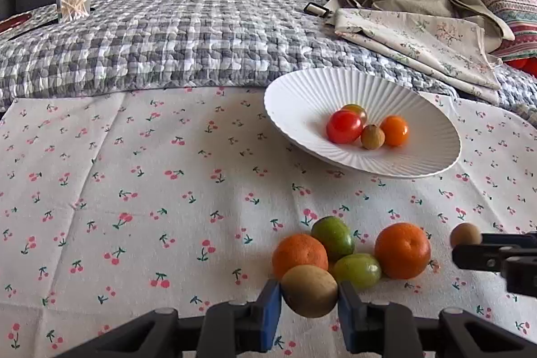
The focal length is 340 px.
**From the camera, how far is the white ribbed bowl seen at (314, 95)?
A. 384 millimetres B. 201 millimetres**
A. 384 millimetres

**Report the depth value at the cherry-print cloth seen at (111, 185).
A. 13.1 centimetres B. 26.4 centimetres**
B. 26.4 centimetres

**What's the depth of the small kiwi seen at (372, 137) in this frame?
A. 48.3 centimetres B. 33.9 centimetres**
B. 33.9 centimetres

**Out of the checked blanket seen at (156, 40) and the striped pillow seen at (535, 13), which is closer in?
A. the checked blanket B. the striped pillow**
A. the checked blanket

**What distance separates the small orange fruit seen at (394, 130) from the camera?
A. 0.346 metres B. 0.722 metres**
A. 0.346 metres

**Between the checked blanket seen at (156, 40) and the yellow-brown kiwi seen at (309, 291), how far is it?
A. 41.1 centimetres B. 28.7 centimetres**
A. 41.1 centimetres

